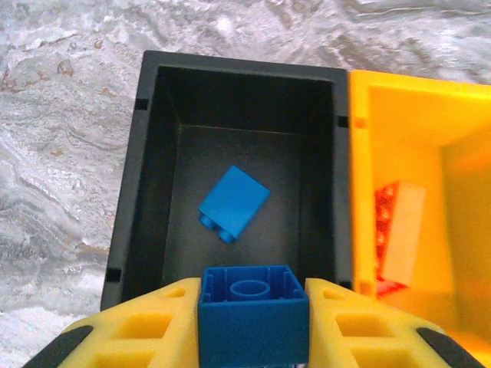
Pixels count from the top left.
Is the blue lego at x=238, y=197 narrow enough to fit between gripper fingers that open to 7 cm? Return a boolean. True
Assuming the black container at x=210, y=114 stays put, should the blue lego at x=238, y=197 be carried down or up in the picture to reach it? Up.
